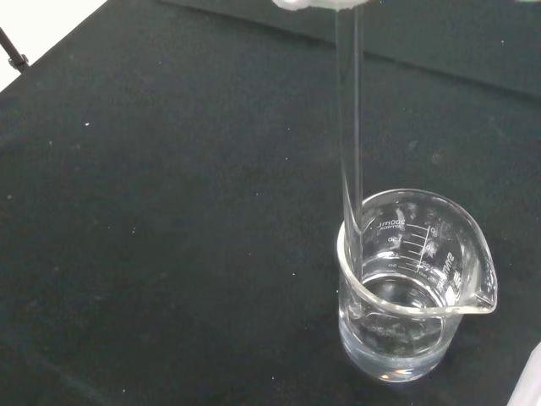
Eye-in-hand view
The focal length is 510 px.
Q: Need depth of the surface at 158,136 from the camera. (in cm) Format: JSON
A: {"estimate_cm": 43.7}
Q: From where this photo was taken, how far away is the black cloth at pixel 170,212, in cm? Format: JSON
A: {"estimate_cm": 38.9}
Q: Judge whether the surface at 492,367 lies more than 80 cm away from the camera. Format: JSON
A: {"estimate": false}
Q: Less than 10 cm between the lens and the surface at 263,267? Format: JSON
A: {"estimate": false}
